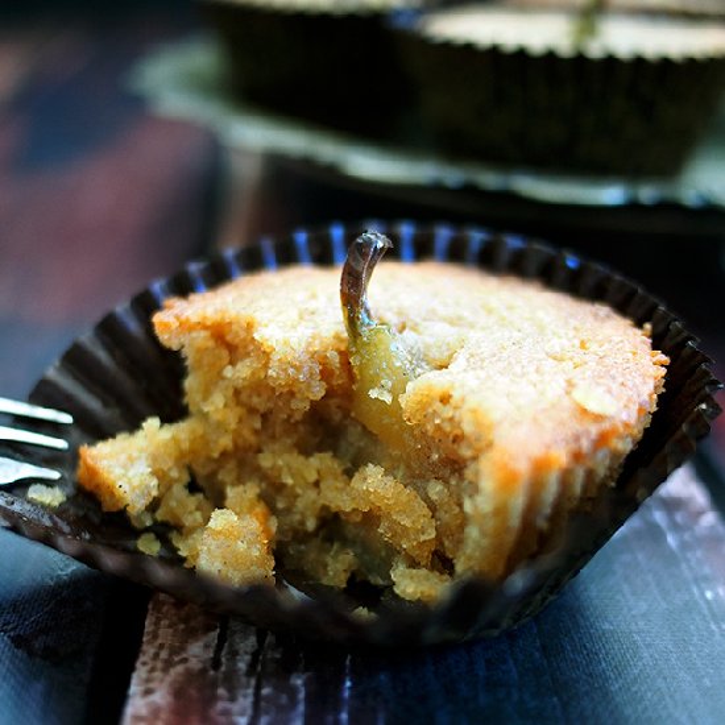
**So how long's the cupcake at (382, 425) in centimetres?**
Around 7.8 centimetres.

